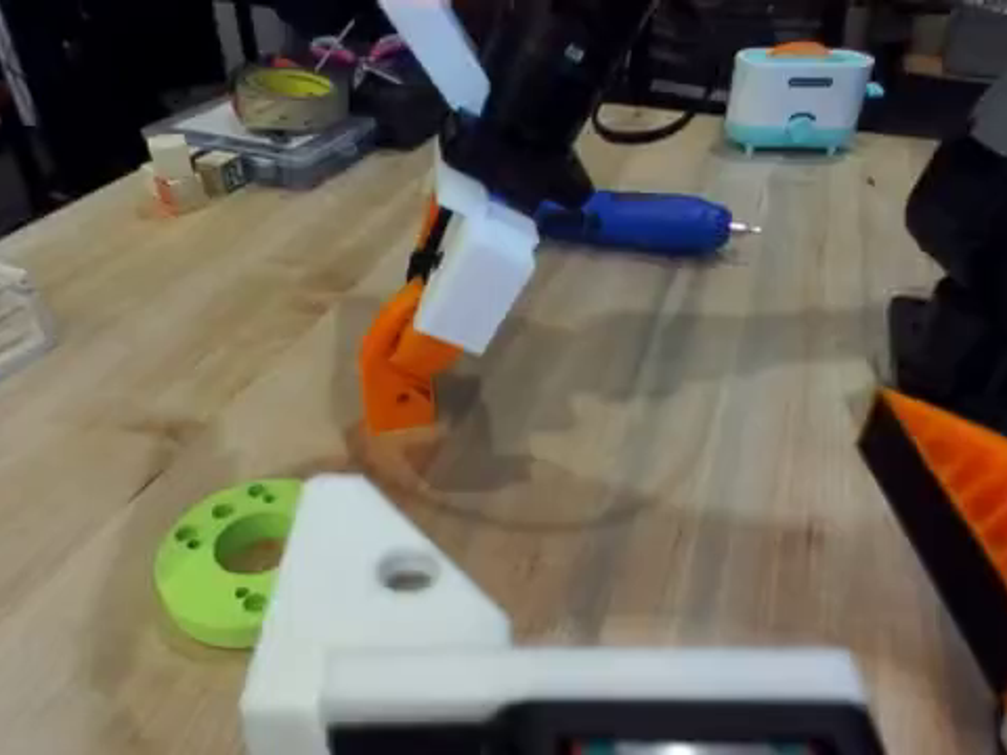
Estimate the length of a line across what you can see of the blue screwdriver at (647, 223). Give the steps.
Real size: about 4.5 cm
Edge pixels: (645, 253), (650, 194)
Apparent size = sqrt((650 - 645)^2 + (253 - 194)^2) = 59 px
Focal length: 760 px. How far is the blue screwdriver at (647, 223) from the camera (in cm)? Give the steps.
Depth = focal length * real size / apparent size = 760 * 4.5 / 59 = 58.0 cm
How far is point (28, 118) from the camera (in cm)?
240.2
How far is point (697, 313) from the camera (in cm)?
54.9
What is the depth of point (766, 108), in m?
0.77
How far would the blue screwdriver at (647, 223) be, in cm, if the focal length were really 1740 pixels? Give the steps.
Depth = focal length * real size / apparent size = 1740 * 4.5 / 59 = 132.7 cm
